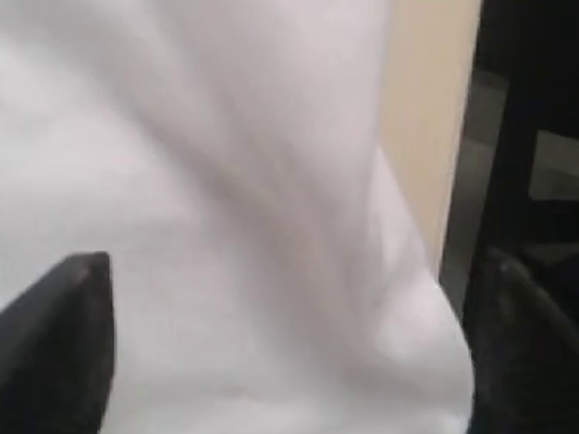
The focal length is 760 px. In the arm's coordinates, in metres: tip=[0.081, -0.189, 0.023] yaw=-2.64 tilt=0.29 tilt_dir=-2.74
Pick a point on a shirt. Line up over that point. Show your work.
Shirt: at (113, 3)
Where the gripper would land: (255, 208)
Error right in the image ≈ -0.023 m
Error up in the image ≈ 0.043 m
Image right, in the arm's axes = (cos(yaw), sin(yaw)) = (cos(-2.64), sin(-2.64)) = (-0.877, -0.481)
Image up, in the arm's axes = (-sin(yaw), cos(yaw)) = (0.481, -0.877)
Move = error right × image right + error up × image up = -0.023 × (-0.877, -0.481) + 0.043 × (0.481, -0.877) = (0.041, -0.027) m
New position = tip + move = (0.081, -0.189) + (0.041, -0.027) = (0.122, -0.216) m
Length of the move = √(0.041² + (-0.027)²) = 0.049 m
Lined up before the move (within 0.02 m)? 0.049 ≥ 0.02, so no
